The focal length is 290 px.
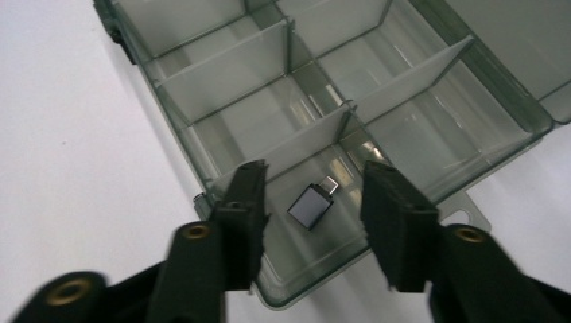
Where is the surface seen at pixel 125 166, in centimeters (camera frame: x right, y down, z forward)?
(-8.4, 0.3, 15.5)

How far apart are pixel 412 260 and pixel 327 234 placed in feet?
0.26

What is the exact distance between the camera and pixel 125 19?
0.13 meters

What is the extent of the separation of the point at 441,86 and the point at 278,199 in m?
0.11

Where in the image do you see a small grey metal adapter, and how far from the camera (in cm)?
(310, 202), 14.0 cm

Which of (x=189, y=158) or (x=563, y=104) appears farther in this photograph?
(x=563, y=104)

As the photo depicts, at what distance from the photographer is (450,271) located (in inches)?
2.20

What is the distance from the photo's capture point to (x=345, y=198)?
5.79 inches

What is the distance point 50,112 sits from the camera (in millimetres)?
164

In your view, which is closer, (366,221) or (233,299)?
(366,221)

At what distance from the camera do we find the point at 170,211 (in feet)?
0.48

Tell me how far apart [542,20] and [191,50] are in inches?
8.17

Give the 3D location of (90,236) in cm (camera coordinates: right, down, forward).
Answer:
(-9.7, 3.8, 14.5)

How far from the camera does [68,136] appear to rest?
16.0 cm

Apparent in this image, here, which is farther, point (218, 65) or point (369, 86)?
point (369, 86)

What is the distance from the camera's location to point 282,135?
0.516ft

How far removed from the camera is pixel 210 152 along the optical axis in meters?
0.15

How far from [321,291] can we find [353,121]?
0.08m
